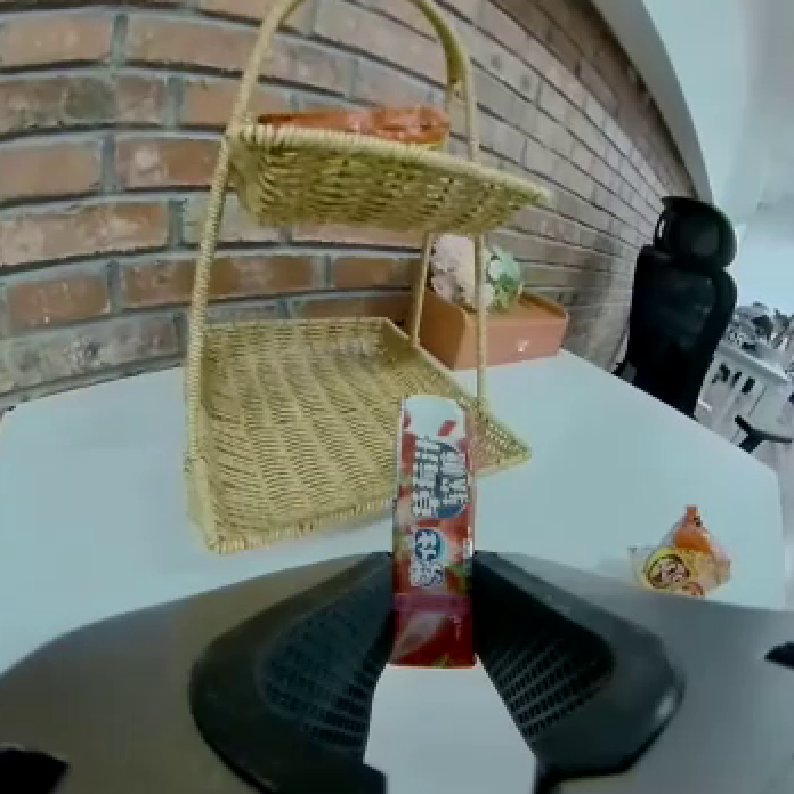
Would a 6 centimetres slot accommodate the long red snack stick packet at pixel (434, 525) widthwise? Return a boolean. True
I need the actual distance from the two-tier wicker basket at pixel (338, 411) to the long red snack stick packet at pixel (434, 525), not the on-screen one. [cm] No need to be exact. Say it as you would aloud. Twenty-two centimetres
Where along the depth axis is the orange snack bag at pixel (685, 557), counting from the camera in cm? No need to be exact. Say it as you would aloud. Nineteen centimetres
